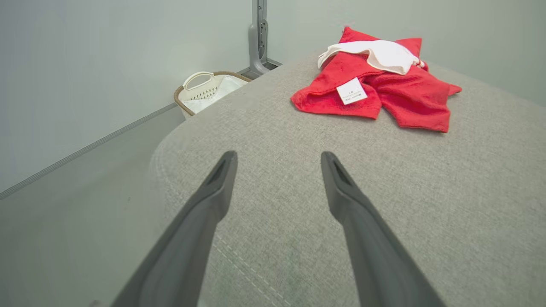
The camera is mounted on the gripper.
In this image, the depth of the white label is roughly twenty-four centimetres.
